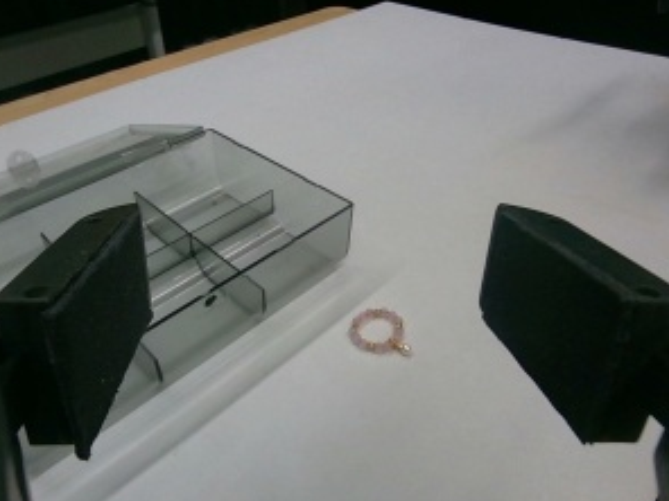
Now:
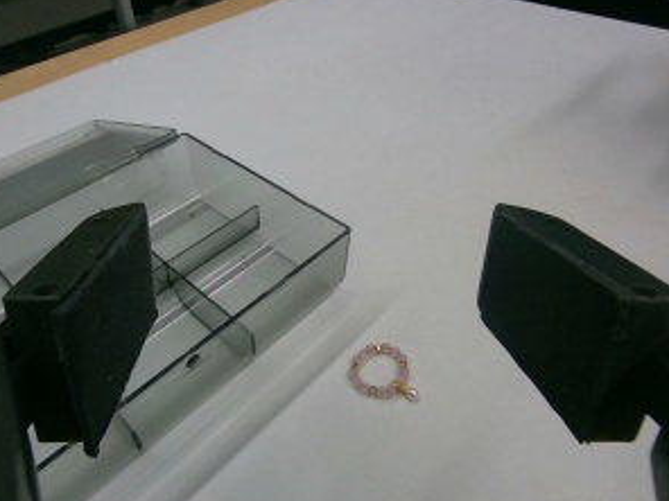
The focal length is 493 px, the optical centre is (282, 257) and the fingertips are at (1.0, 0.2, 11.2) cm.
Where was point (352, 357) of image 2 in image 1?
[353, 318]
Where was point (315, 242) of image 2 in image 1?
[321, 215]
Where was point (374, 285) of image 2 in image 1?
[377, 262]
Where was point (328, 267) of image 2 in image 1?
[333, 235]
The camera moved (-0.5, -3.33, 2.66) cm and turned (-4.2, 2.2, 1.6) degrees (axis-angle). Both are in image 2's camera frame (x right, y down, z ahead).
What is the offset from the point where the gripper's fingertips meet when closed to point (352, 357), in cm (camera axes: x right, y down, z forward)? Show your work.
In image 1: (353, 318)
Lens distortion: small
Without the rotation = (353, 318) rotated by (4.2, -2.2, -1.6) degrees = (335, 280)
Shift in y = 280 - 357 = -77 px
Pixels from centre = 280 - 257 = 23 px
Depth = (focal length * move down - pixels from centre * move ahead) / shift = (493 * (-3.33) - 23 * 2.66) / (-77) = (-1641.69 - 61.18) / (-77) = -1702.87 / (-77) = 22.1 cm
Right of the camera = (x - centre x) * depth / focal length = (352 - 282) * 22.1 / 493 = 3.1 cm
Down from the camera = (y - centre y) * depth / focal length = (357 - 257) * 22.1 / 493 = 4.5 cm
From the fingertips = (right, down, depth) - fingertips = (3.1, 4.5, 22.1) - (1.0, 0.2, 11.2) = (2.1, 4.3, 10.9) cm
Would closing now pinch that exact spot? no
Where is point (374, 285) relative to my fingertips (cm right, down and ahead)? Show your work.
In image 1: (377, 262)
Lens distortion: small
Without the rotation = (377, 262) rotated by (4.2, -2.2, -1.6) degrees = (357, 224)
Shift in y = 224 - 285 = -61 px
Pixels from centre = 224 - 257 = -33 px
Depth = (focal length * move down - pixels from centre * move ahead) / shift = (493 * (-3.33) - (-33) * 2.66) / (-61) = (-1641.69 - (-87.78)) / (-61) = -1553.91 / (-61) = 25.5 cm
Right of the camera = (x - centre x) * depth / focal length = (374 - 282) * 25.5 / 493 = 4.8 cm
Down from the camera = (y - centre y) * depth / focal length = (285 - 257) * 25.5 / 493 = 1.4 cm
From the fingertips = (right, down, depth) - fingertips = (4.8, 1.4, 25.5) - (1.0, 0.2, 11.2) = (3.8, 1.2, 14.3) cm
Would closing now pinch that exact spot? no
